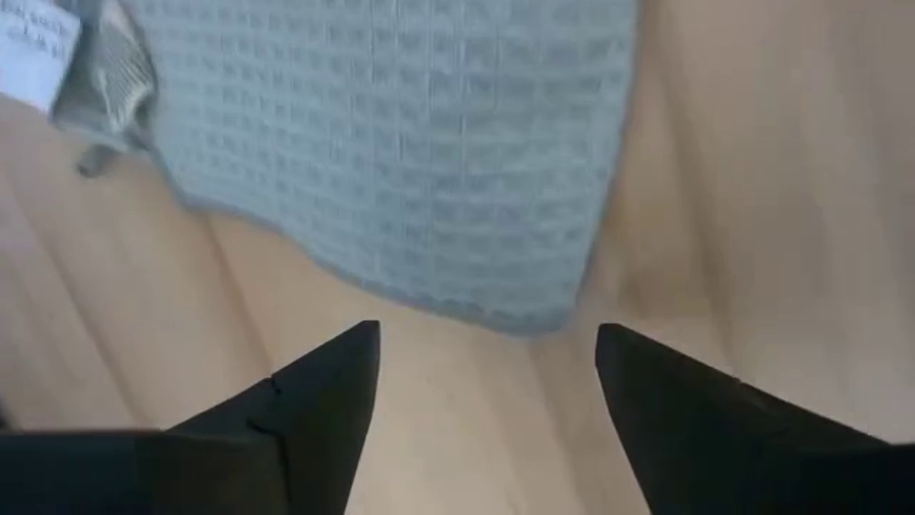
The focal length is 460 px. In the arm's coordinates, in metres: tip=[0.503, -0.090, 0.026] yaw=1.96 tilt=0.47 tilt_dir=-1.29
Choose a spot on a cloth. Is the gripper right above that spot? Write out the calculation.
Cloth: at (395, 126)
Spot straight below the gripper: (532, 301)
Gap right in the image ≈ -0.036 m
Gap up in the image ≈ 0.047 m
Image right, in the arm's axes = (cos(yaw), sin(yaw)) = (cos(1.96), sin(1.96)) = (-0.379, 0.925)
Image up, in the arm's axes = (-sin(yaw), cos(yaw)) = (-0.925, -0.379)
Move = gap right * image right + gap up * image up = -0.036 * (-0.379, 0.925) + 0.047 * (-0.925, -0.379) = (-0.030, -0.051) m
New position = tip + move = (0.503, -0.090) + (-0.030, -0.051) = (0.473, -0.141) m
Length of the move = sqrt((-0.030)^2 + (-0.051)^2) = 0.059 m
Lined up (within 0.02 m)? 0.059 >= 0.02, so no
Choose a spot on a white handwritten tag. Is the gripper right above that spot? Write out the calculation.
White handwritten tag: at (39, 29)
Spot straight below the gripper: (532, 301)
Gap right in the image ≈ -0.179 m
Gap up in the image ≈ 0.079 m
Image right, in the arm's axes = (cos(yaw), sin(yaw)) = (cos(1.96), sin(1.96)) = (-0.379, 0.925)
Image up, in the arm's axes = (-sin(yaw), cos(yaw)) = (-0.925, -0.379)
Move = gap right * image right + gap up * image up = -0.179 * (-0.379, 0.925) + 0.079 * (-0.925, -0.379) = (-0.005, -0.196) m
New position = tip + move = (0.503, -0.090) + (-0.005, -0.196) = (0.498, -0.286) m
Length of the move = sqrt((-0.005)^2 + (-0.196)^2) = 0.196 m
Lined up (within 0.02 m)? 0.196 >= 0.02, so no
